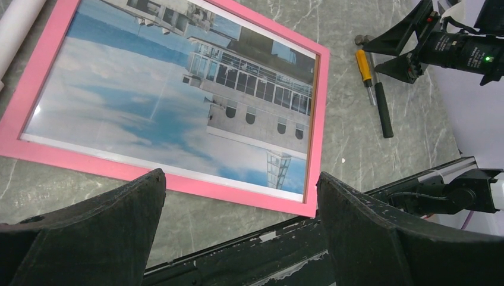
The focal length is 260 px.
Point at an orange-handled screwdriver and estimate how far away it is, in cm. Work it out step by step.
Location: (361, 68)
Endpoints: (359, 49), (373, 105)
Apparent span = √((373 − 359)² + (105 − 49)²) = 58 px
Actual span ≈ 12.8 cm
Distance = focal length × actual span ÷ apparent span = 260 × 12.8 ÷ 58 = 57.4 cm
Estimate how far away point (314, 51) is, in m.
0.508
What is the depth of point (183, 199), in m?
0.366
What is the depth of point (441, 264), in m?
0.053
